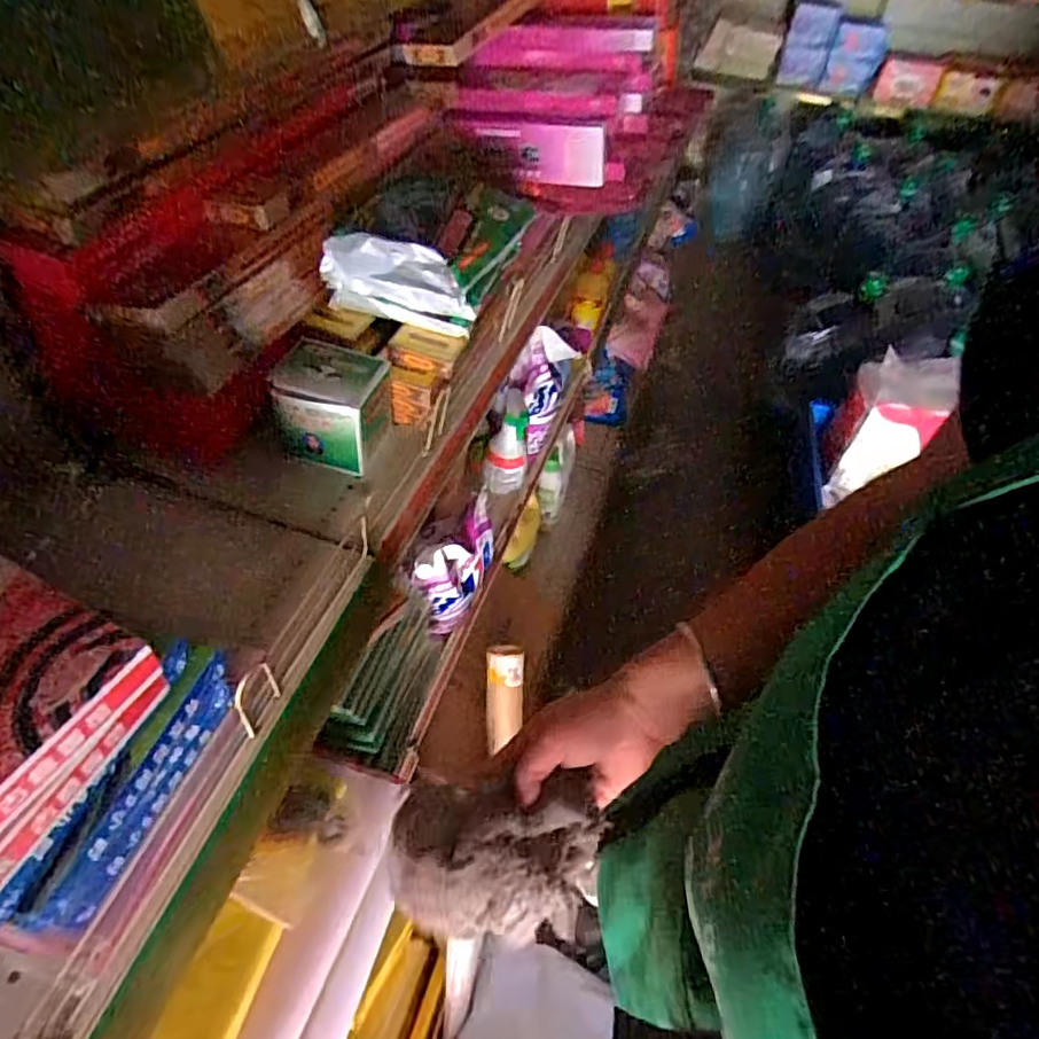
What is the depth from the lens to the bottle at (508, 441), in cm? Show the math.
Opposite edges: (515, 388), (502, 495)
Real size parallel to the image plane ≈ 17.1 cm
Size in pixels = √((515 - 502)² + (495 - 388)²) = 108 px
Focal length ≈ 660 px
Depth = focal length × real size / size in pixels = 660 × 17.1 / 108 = 104.5 cm
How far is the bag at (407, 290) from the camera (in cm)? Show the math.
Opposite edges: (318, 270), (474, 309)
Real size parallel to the image plane ≈ 14.2 cm
Size in pixels = √((474 - 318)² + (309 - 270)²) = 161 px
Depth = focal length × real size / size in pixels = 660 × 14.2 / 161 = 58.2 cm
